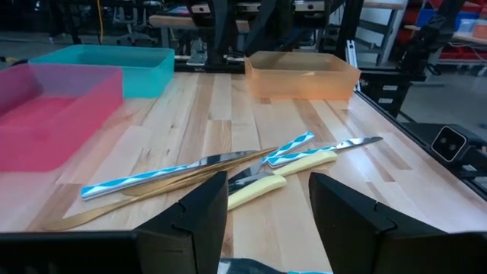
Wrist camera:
If this photo were cut into a left photo and a right photo, which one, right or left, would the yellow handle located at (322, 157) mostly be missing from?
a) left
b) right
Answer: a
If the blade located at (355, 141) were pushed directly toward the centre of the photo, which way would it move in the image, right or left?
a) left
b) right
Answer: a
Hooking the blade and towing it rightward across the picture would take it which way, away from the centre or toward the centre?
a) toward the centre
b) away from the centre
Answer: b
